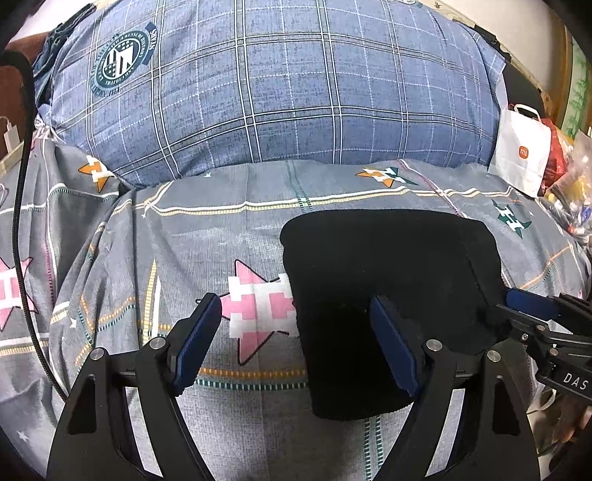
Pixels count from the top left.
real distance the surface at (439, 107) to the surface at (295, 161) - 369 millimetres
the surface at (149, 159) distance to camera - 341 millimetres
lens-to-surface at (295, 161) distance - 395 millimetres
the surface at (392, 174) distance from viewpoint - 382 millimetres
